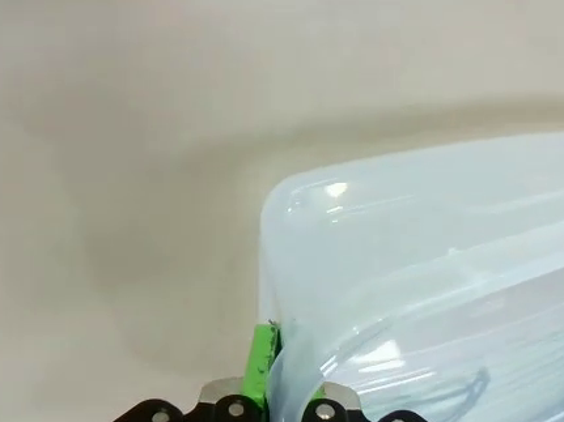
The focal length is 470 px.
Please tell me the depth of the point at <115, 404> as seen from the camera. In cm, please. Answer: Estimated at 25.7 cm.
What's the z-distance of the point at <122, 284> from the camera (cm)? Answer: That's 21.5 cm.
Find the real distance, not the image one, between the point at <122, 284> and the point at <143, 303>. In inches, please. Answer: Looks like 0.6 in.
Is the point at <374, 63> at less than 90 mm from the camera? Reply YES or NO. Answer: NO
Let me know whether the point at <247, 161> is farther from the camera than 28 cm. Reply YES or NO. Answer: NO
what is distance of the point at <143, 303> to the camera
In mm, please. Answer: Maybe 224 mm.
